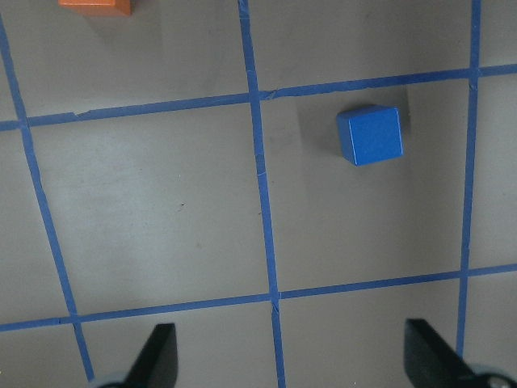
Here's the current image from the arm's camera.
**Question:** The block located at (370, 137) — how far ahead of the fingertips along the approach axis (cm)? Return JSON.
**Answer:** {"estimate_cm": 21.7}

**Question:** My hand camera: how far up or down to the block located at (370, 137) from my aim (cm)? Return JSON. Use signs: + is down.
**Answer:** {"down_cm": -9.0}

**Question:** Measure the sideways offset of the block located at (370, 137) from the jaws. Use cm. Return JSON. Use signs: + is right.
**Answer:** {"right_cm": 9.4}

